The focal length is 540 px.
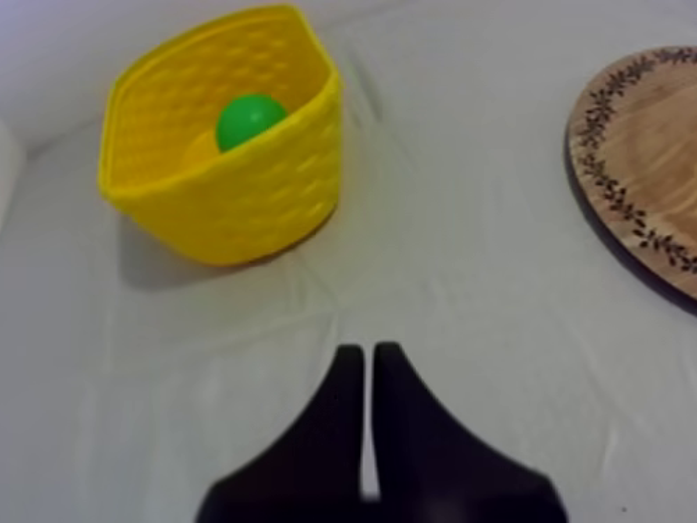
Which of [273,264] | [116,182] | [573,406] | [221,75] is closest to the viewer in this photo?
[573,406]

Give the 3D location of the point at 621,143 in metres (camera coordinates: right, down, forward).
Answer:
(0.225, -0.098, 0.397)

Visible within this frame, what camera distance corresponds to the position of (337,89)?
1.174 ft

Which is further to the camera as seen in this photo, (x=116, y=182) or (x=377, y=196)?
(x=377, y=196)

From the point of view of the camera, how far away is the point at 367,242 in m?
0.417

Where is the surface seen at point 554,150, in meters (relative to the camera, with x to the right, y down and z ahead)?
(0.173, -0.094, 0.424)

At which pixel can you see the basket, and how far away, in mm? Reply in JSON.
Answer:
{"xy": [242, 209], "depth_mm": 371}

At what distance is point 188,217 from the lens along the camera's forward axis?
36.4 centimetres

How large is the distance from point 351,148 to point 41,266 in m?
0.350

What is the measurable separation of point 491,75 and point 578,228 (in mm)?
215

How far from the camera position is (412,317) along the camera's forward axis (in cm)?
36.5

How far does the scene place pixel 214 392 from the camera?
367 millimetres

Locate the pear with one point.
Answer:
(251, 123)

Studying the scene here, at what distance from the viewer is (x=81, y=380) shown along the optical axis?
1.326 feet

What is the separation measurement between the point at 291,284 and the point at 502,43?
1.167 ft

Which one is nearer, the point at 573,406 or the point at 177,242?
the point at 573,406

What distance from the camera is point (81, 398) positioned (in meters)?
0.392

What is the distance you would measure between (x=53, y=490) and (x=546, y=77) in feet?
1.885

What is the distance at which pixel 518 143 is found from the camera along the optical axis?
1.442 feet
